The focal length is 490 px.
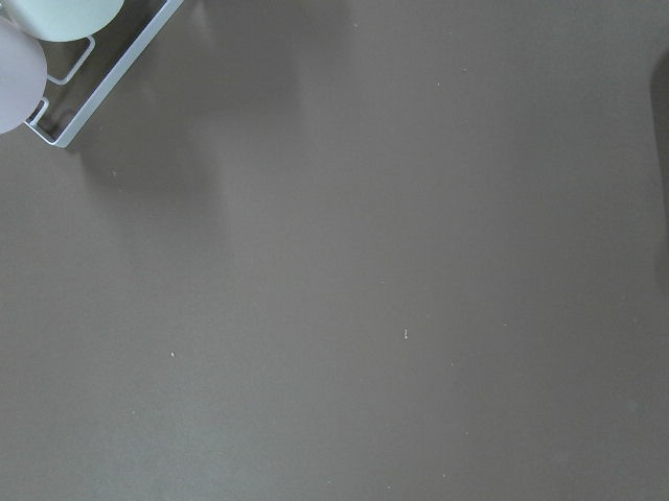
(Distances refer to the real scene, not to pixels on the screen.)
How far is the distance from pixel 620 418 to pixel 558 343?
0.074 meters

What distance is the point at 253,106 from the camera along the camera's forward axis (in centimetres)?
38.2

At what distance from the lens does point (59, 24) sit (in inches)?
11.35

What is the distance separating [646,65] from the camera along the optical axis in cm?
36.2

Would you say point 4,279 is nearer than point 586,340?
No

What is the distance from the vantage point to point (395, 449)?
15.14 inches

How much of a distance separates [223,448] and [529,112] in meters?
0.357

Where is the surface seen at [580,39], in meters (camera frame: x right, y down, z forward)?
(0.185, -0.161, 0.364)

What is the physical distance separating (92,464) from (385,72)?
0.397 meters

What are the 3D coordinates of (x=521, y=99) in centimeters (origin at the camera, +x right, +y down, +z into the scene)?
(14.1, -11.7, 36.9)

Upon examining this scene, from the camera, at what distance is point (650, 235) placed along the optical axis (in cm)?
36.6

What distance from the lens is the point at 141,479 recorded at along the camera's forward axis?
40.0 centimetres

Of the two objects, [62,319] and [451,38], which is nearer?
[451,38]

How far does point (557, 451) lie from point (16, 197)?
1.570 feet

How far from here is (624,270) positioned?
368 millimetres

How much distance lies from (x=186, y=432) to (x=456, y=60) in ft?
1.194

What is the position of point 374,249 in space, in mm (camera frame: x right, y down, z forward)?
(31, -3, 380)

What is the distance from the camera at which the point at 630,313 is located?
0.369 m

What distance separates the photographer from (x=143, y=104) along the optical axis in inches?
15.27

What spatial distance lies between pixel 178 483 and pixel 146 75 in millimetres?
332
